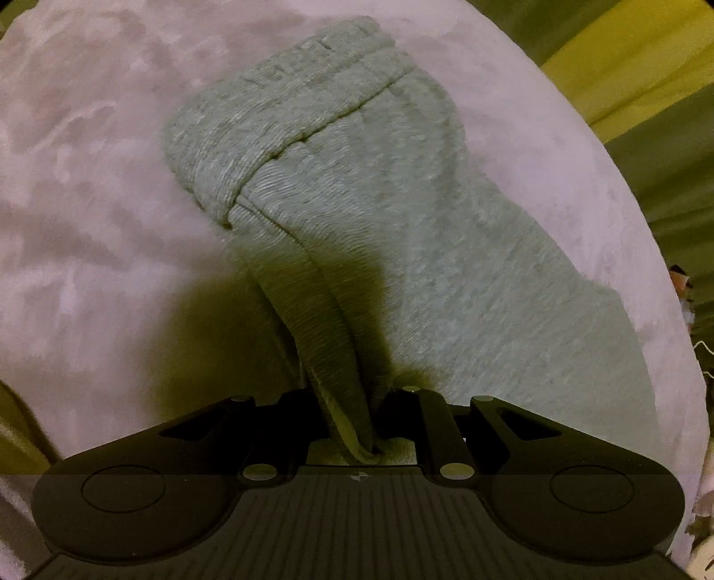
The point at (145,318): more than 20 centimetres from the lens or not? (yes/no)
no

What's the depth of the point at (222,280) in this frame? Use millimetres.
167 millimetres

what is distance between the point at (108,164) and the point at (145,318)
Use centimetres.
10.6 centimetres

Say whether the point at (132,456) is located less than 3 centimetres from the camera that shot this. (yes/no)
no

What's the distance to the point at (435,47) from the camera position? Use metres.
0.269 metres

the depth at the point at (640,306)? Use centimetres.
33.8 centimetres

